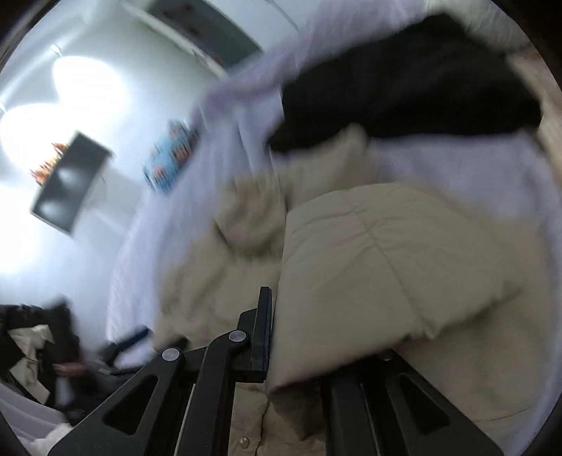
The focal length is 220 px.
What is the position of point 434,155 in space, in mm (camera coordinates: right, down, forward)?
(185, -99, 190)

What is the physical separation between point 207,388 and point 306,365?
33 mm

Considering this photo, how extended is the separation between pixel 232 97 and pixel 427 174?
63.4cm

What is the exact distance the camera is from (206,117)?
0.640 m

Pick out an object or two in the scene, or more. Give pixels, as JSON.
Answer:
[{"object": "dark screen", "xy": [67, 182]}]

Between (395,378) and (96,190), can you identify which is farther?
(96,190)

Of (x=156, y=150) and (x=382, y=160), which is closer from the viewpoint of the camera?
(x=382, y=160)

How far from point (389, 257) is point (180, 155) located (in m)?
0.758

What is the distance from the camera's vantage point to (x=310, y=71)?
29.0cm

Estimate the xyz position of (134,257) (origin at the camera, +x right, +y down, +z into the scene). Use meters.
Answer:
(-0.484, 0.061, 0.628)

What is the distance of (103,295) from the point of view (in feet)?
3.472

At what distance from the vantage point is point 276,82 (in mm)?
512

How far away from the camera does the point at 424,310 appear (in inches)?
2.71

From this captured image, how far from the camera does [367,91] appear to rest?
235 millimetres

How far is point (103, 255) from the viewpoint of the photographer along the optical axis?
1.096 m

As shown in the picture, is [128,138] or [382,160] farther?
[128,138]

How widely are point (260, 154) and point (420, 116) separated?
0.993 ft

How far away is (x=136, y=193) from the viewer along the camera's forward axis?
4.174 ft
